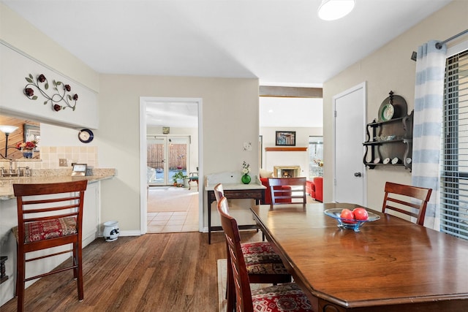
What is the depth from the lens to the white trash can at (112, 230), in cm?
305.9
